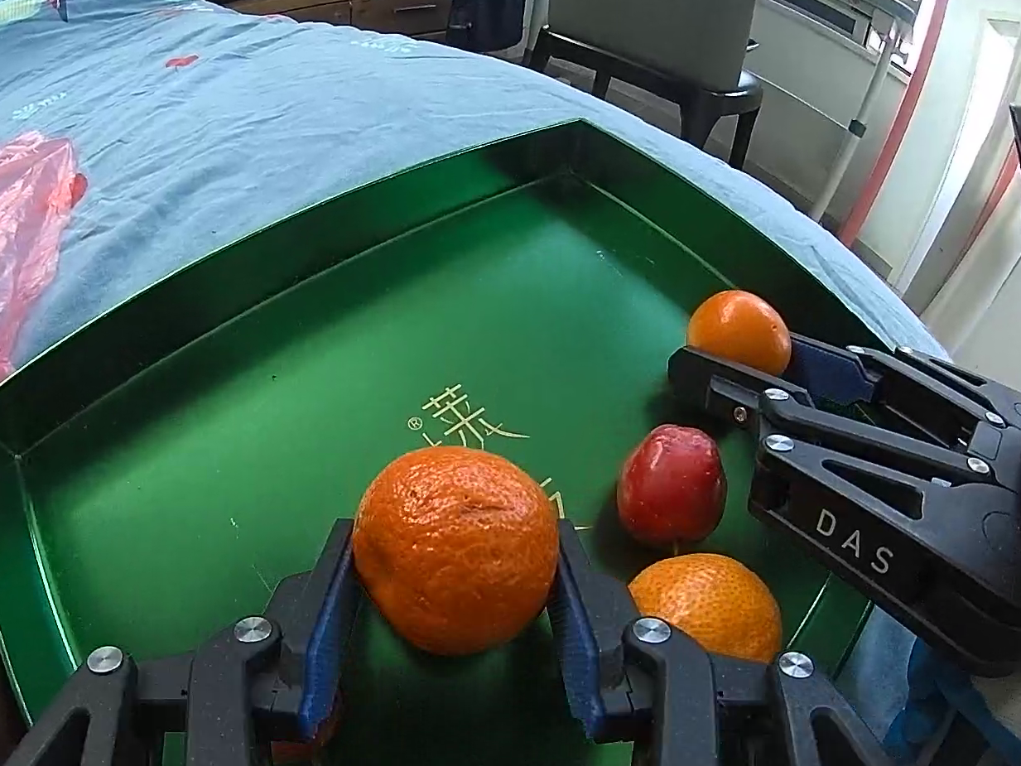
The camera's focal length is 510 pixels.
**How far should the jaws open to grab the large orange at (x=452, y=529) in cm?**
about 4.0 cm

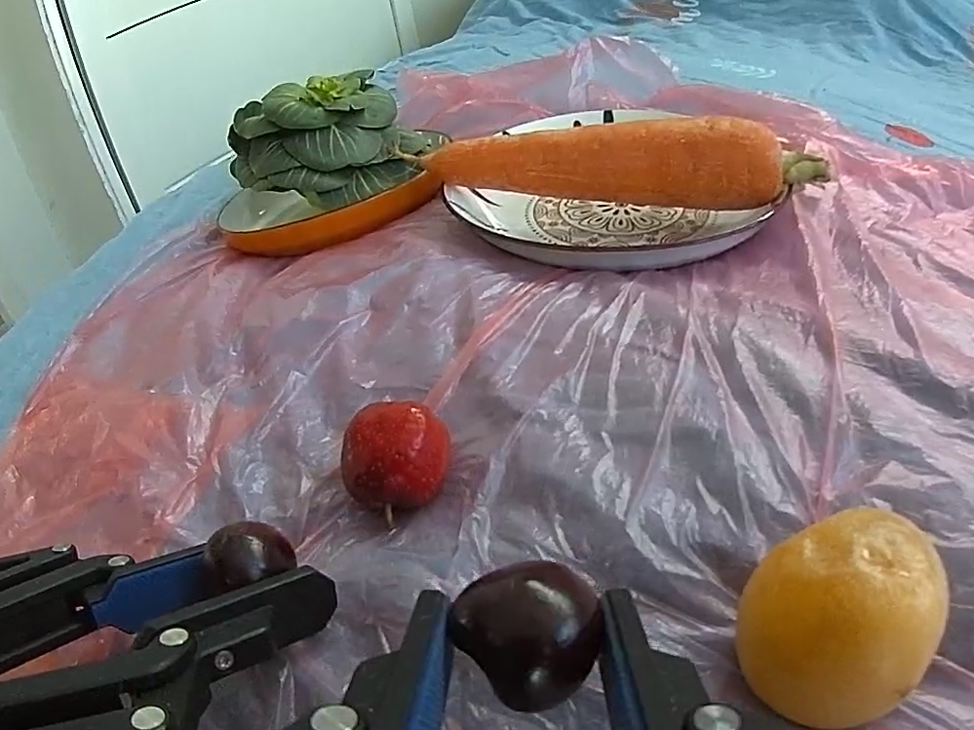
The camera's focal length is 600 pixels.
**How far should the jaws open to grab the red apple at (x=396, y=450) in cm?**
about 3.5 cm

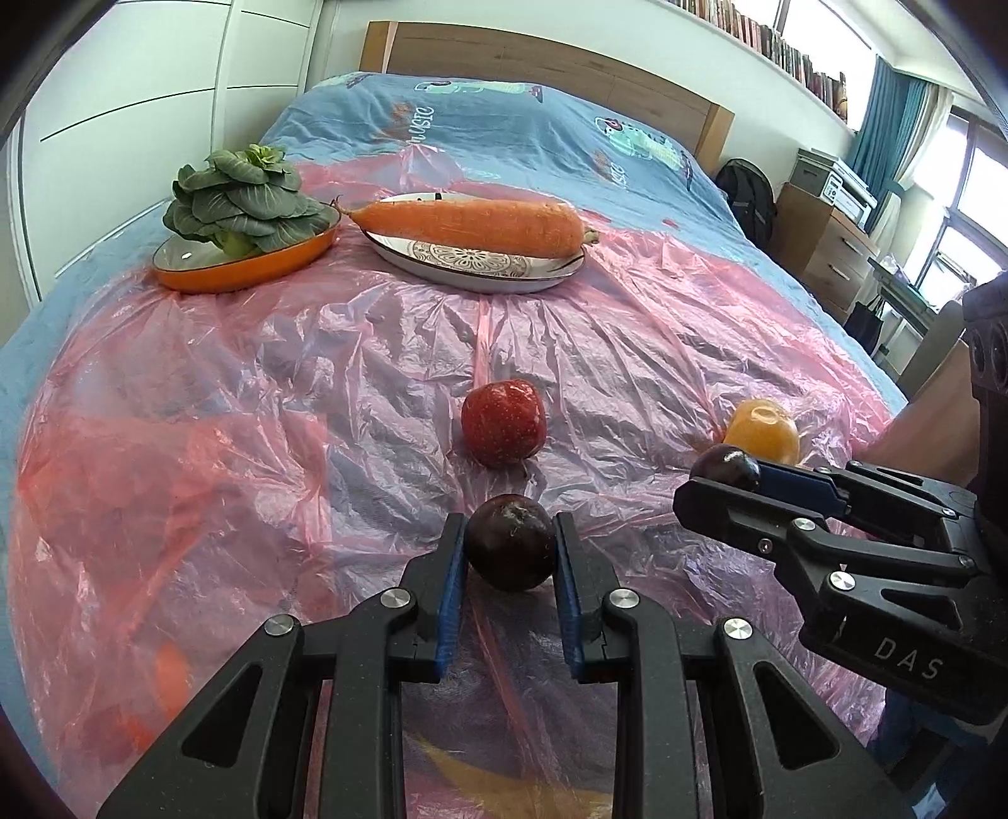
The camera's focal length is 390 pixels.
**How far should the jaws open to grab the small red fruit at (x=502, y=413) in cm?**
about 3.2 cm

